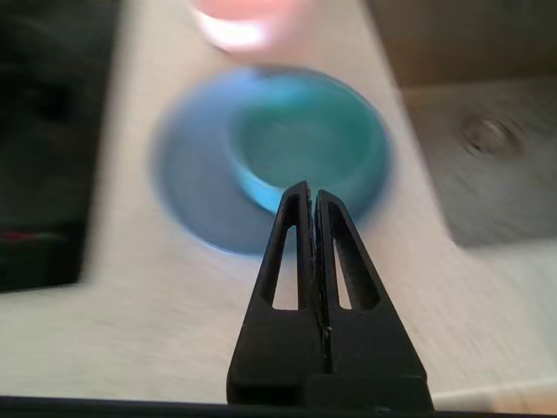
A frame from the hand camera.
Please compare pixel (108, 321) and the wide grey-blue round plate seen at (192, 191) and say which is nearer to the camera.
Pixel (108, 321).
